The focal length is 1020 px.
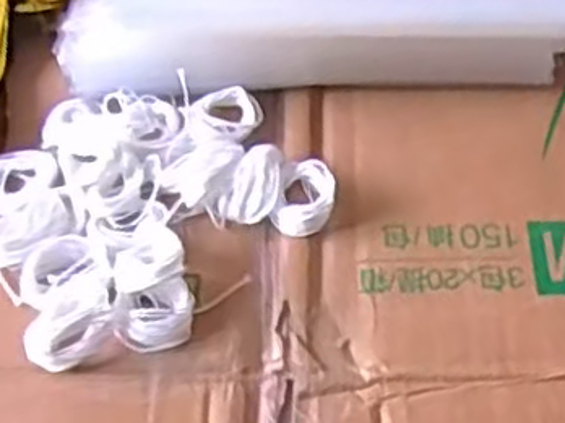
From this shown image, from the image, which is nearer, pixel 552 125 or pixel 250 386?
pixel 250 386

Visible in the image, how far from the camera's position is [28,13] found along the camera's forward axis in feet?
1.507

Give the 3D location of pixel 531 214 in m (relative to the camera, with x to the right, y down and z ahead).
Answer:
(0.097, 0.001, 0.392)

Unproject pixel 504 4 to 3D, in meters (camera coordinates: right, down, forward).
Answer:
(0.093, -0.088, 0.421)

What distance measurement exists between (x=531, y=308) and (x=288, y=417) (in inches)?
3.76

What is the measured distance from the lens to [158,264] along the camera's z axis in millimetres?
368

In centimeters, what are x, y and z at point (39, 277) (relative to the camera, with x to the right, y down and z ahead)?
(-8.7, 2.4, 38.1)

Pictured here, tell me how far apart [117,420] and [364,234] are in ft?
0.367

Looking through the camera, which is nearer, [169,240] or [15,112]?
[169,240]

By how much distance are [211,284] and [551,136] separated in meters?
0.152

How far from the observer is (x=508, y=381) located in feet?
1.145

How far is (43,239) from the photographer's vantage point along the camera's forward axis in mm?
385

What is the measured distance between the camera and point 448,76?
432mm

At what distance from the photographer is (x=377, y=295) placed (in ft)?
1.231

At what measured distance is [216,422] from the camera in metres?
0.352

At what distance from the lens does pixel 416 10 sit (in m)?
0.424

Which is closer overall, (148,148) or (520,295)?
(520,295)

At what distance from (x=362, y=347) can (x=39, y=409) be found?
0.111 metres

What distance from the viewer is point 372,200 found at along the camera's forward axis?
15.76 inches

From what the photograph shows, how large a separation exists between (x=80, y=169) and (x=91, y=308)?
6.6cm

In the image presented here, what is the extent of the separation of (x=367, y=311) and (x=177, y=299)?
0.224 ft
